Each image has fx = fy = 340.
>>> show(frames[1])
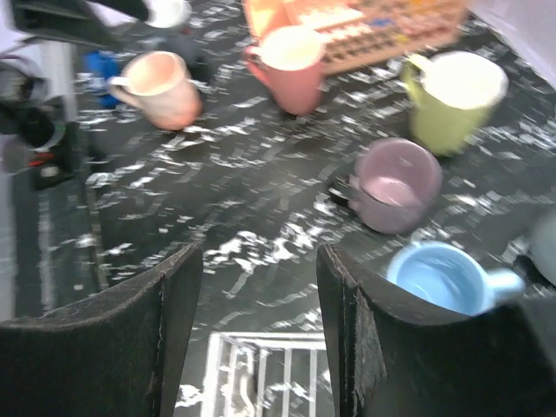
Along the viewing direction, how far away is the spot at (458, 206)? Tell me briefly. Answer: 17.2in or so.
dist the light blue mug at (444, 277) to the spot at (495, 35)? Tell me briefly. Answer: Looks like 17.0in.
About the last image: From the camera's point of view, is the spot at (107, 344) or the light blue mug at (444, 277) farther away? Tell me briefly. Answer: The light blue mug at (444, 277) is further away.
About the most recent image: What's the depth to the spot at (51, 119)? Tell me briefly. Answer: That's 21.8in.
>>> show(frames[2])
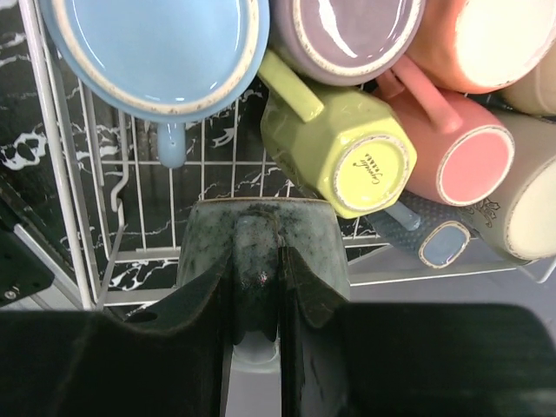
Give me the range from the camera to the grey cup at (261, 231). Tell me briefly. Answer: Roughly 5.0in.
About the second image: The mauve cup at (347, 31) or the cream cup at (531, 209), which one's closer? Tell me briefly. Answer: The mauve cup is nearer the lens.
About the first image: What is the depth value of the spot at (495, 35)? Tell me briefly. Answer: It's 21.7in away.
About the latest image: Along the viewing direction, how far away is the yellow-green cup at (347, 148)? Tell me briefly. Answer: Looks like 7.2in.
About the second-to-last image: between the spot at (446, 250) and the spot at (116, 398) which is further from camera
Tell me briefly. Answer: The spot at (446, 250) sits farther back.
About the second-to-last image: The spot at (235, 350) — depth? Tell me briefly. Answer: About 15.9in from the camera.
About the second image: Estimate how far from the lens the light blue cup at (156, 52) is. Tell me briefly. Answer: 6.4in from the camera.
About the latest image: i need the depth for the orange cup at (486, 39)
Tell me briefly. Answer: The depth is 7.6in.
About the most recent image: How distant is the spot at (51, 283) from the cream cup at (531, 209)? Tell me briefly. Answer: It comes to 17.4in.
